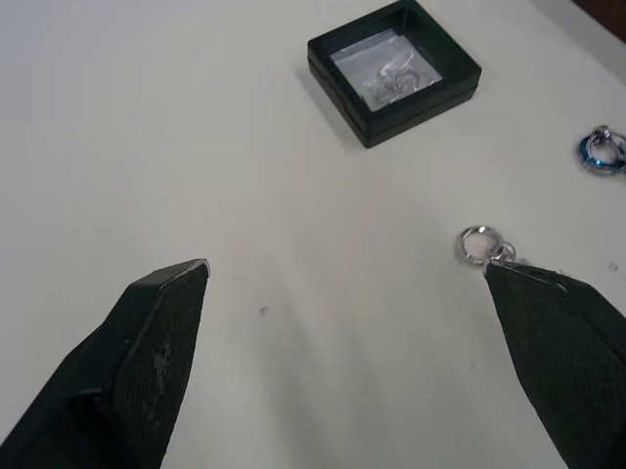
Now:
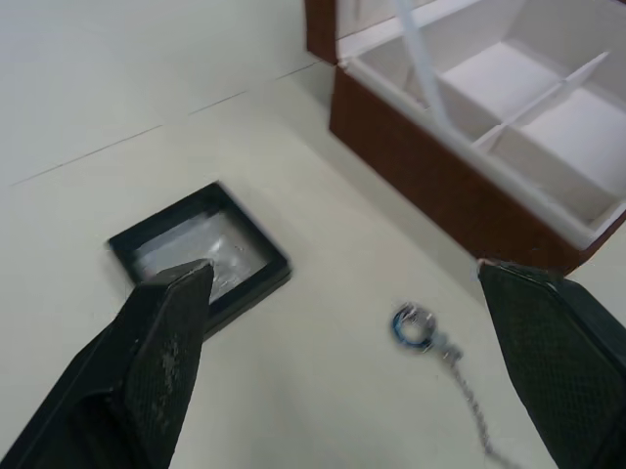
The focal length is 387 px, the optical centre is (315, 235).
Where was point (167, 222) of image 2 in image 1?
[360, 32]
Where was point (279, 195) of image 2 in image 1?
[462, 26]
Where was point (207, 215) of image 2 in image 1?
[397, 30]
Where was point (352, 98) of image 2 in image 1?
out of view
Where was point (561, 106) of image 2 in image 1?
out of view
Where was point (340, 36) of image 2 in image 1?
out of view
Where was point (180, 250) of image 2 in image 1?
[370, 59]
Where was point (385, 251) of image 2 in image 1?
[577, 83]
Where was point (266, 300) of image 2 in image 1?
[445, 116]
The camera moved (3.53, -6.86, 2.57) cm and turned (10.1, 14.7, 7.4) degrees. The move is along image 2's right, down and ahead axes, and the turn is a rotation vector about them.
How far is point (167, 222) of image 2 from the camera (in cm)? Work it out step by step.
Same point in image 1: (360, 32)
Lens distortion: small
Without the rotation = (360, 32) rotated by (-10.1, -14.7, -7.4) degrees = (240, 113)
Parallax in y = 113 - 222 = -109 px
Pixels from centre = 113 - 235 = -122 px
Depth = (focal length * move down - pixels from centre * move ahead) / parallax = (387 * (-6.86) - (-122) * 2.57) / (-109) = (-2654.82 - (-313.54)) / (-109) = -2341.28 / (-109) = 21.5 cm
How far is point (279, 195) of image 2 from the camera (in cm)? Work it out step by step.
Same point in image 1: (462, 26)
Lens distortion: small
Without the rotation = (462, 26) rotated by (-10.1, -14.7, -7.4) degrees = (330, 106)
Parallax in y = 106 - 195 = -89 px
Pixels from centre = 106 - 235 = -129 px
Depth = (focal length * move down - pixels from centre * move ahead) / parallax = (387 * (-6.86) - (-129) * 2.57) / (-89) = (-2654.82 - (-331.53)) / (-89) = -2323.29 / (-89) = 26.1 cm
